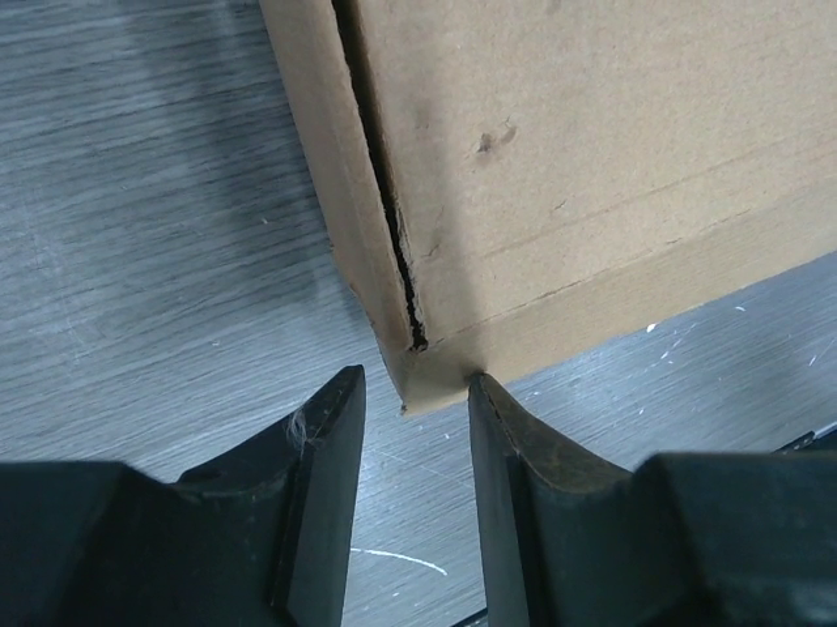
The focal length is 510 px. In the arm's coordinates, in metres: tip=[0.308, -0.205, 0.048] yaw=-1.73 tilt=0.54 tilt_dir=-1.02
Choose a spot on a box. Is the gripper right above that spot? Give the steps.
Box: at (547, 175)
Where the gripper would land: (411, 374)
Error right in the picture ≈ 0.026 m
Error up in the picture ≈ 0.060 m
Picture right, in the arm's axes = (cos(yaw), sin(yaw)) = (cos(-1.73), sin(-1.73)) = (-0.159, -0.987)
Picture up, in the arm's axes = (-sin(yaw), cos(yaw)) = (0.987, -0.159)
Move = error right · picture right + error up · picture up = 0.026 · (-0.159, -0.987) + 0.060 · (0.987, -0.159) = (0.055, -0.035) m
Goal = tip + move = (0.308, -0.205) + (0.055, -0.035) = (0.363, -0.240) m
Length of the move = √(0.055² + (-0.035)²) = 0.065 m
Lined up (within 0.02 m)? 0.065 ≥ 0.02, so no
